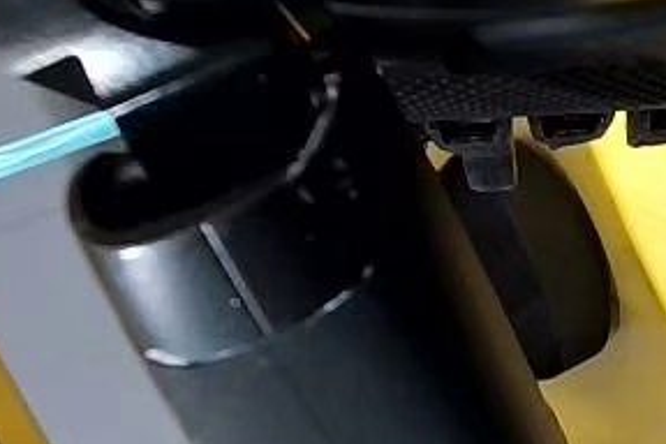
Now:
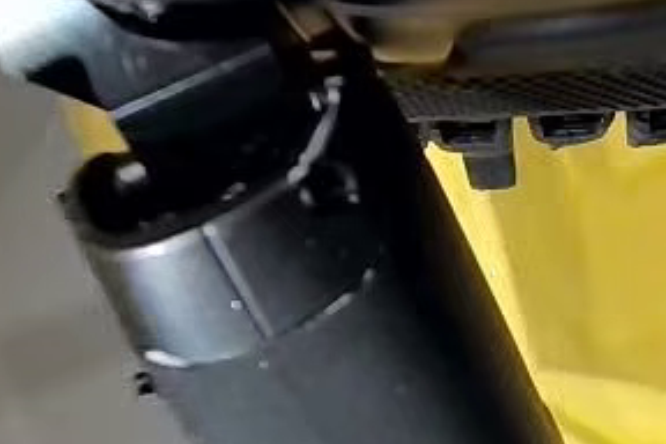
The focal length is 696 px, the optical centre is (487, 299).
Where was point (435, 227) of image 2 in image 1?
on the gripper
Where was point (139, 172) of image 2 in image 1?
on the gripper
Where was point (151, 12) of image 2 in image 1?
on the gripper
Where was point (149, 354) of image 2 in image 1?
on the gripper
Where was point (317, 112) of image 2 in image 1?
on the gripper
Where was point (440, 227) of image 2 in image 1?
on the gripper
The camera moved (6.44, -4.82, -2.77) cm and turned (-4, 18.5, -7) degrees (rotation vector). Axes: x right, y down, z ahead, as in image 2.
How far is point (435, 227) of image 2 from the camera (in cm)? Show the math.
Same point in image 1: it moves with the camera, so can't triangulate
Estimated depth ≈ 6.9 cm
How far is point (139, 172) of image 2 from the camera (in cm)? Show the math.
Same point in image 1: it moves with the camera, so can't triangulate
Estimated depth ≈ 6.4 cm
